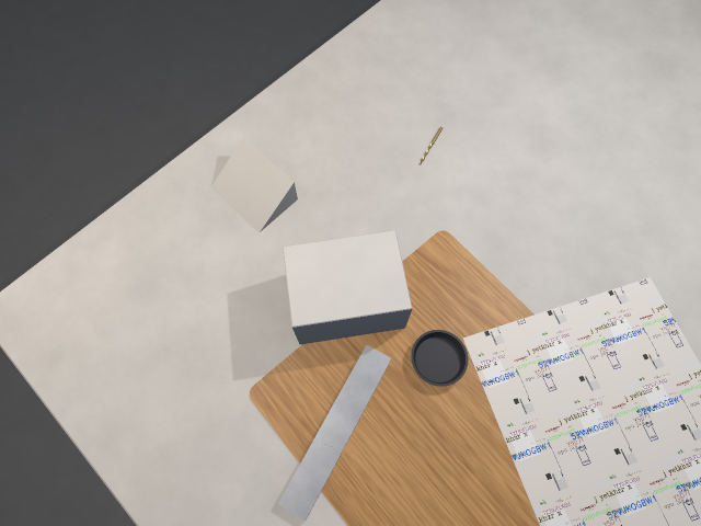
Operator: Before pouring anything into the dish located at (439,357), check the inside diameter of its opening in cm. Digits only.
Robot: 5.0
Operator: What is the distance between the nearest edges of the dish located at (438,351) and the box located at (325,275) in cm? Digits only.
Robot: 1.7
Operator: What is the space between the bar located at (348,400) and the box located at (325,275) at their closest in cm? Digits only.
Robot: 1.2
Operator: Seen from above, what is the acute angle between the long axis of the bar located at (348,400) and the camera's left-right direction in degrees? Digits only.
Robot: 61
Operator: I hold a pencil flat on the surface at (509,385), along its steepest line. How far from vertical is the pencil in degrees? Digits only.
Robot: 90
